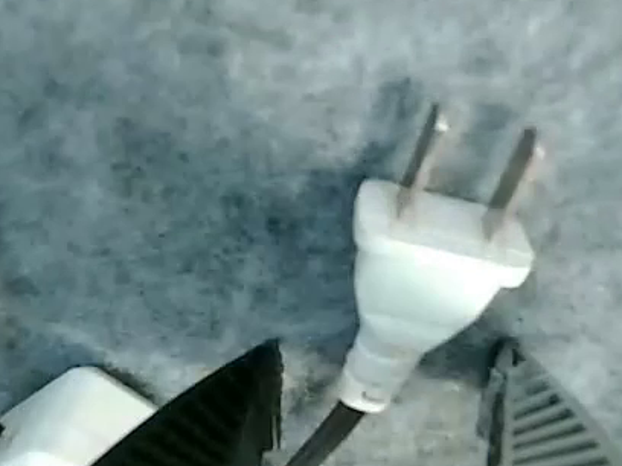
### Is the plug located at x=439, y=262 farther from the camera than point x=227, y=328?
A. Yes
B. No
B

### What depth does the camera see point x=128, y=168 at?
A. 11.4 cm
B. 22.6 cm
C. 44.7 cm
A

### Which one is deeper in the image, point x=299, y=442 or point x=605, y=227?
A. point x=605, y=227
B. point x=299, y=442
B

